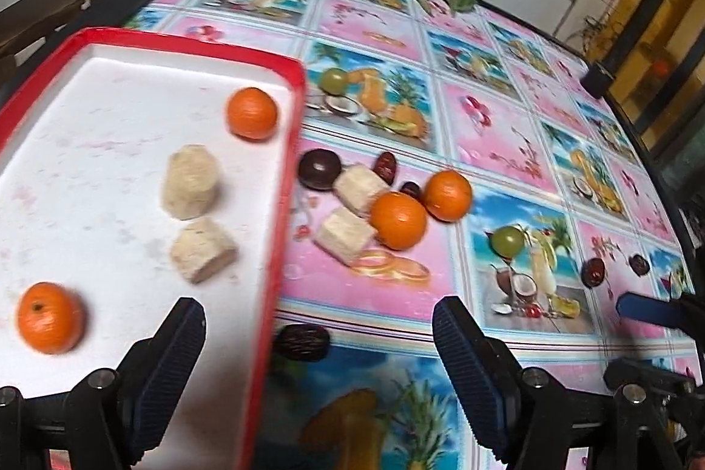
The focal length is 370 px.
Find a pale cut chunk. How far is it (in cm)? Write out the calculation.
Position in the image: (203, 247)
Opposite edges: (175, 266), (226, 232)
Size in pixels = √((226 - 175)² + (266 - 232)²) = 61 px
Physical size ≈ 3.0 cm
Depth = focal length × physical size / size in pixels = 370 × 3.0 / 61 = 18.2 cm
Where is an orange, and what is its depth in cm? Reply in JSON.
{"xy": [48, 313], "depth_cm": 12.9}
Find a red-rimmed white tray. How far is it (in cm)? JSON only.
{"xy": [55, 195], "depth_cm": 19.1}
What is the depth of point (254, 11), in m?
0.386
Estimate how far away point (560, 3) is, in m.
1.173
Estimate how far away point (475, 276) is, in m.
0.238
